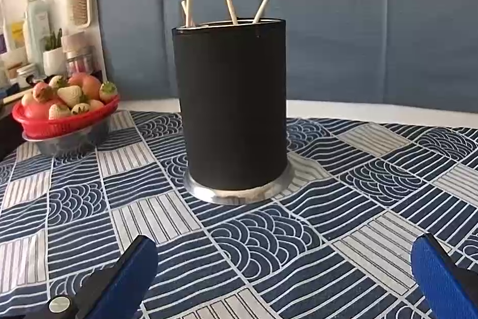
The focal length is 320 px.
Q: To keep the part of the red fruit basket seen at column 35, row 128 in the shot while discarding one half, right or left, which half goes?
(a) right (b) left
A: a
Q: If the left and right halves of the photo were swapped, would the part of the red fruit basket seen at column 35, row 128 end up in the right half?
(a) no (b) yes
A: b
